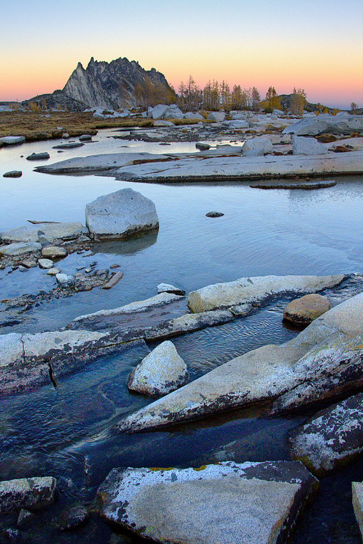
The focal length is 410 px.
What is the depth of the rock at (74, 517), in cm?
326.6
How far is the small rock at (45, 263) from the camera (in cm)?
923.4
